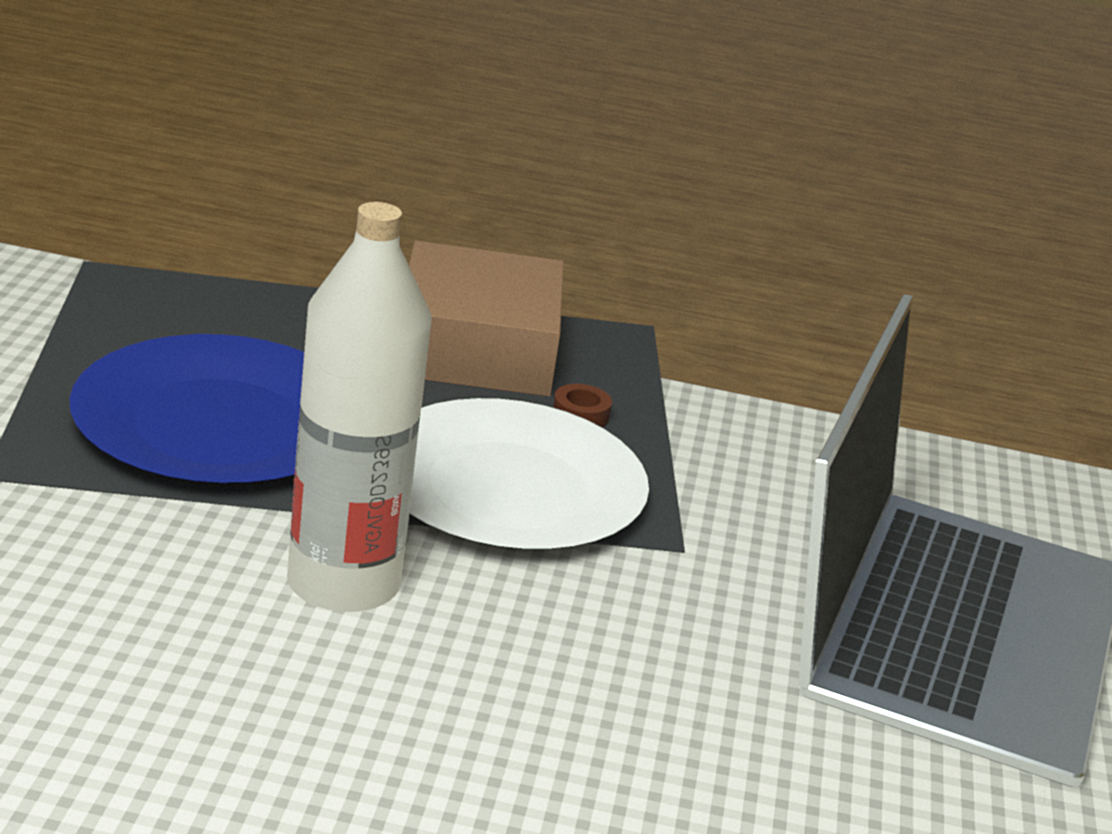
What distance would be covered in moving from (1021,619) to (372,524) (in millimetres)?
532

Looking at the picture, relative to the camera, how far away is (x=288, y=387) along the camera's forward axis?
166.4 centimetres

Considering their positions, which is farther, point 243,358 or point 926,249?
point 926,249

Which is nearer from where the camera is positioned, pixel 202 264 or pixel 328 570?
pixel 328 570

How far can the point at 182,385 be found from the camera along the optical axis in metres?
1.65

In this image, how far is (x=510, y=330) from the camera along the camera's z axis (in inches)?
66.79

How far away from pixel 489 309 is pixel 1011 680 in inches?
23.08

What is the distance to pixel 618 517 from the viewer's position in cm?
153.8

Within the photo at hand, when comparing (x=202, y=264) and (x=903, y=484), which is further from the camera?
(x=202, y=264)

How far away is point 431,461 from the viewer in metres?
1.59

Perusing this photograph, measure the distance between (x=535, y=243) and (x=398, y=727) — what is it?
96.74 inches

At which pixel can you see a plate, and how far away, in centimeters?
(195, 407), 162.0 centimeters

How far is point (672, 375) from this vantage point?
3.29m

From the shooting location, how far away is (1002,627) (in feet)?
4.88

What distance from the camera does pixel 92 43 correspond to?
4308 millimetres

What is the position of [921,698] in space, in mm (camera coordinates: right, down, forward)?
(272, 210, 1390)

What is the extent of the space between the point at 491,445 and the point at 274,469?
202 mm

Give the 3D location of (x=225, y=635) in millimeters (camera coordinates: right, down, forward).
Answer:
(-241, 159, 1362)
